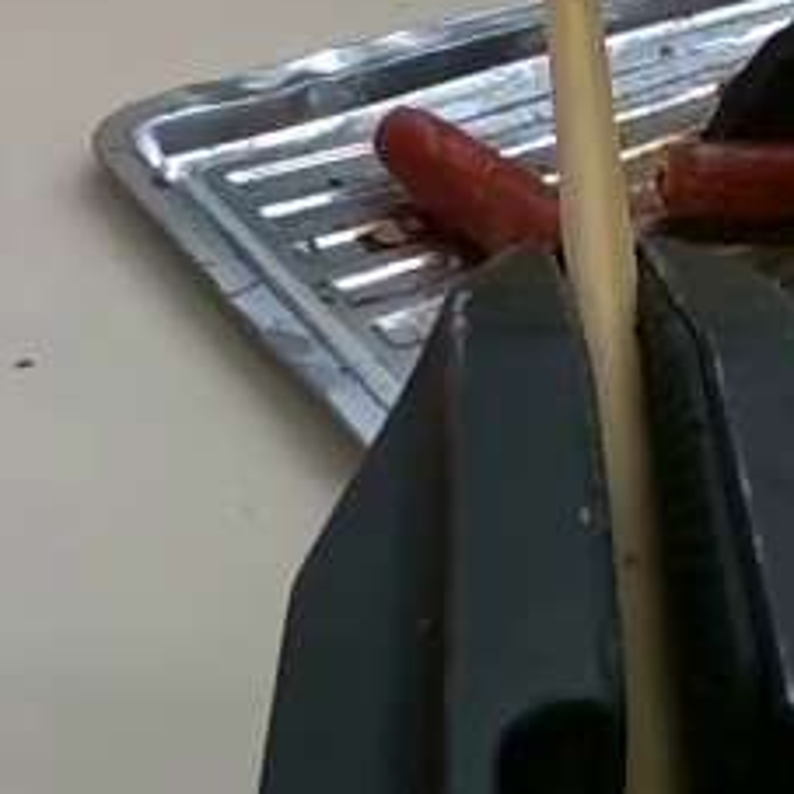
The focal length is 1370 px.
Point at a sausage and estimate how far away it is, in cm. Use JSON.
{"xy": [449, 173], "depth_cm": 25.7}
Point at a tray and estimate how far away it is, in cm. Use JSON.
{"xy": [257, 173], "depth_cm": 27.1}
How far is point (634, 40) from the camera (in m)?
0.344
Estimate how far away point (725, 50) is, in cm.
34.3
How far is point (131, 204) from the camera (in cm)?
26.1
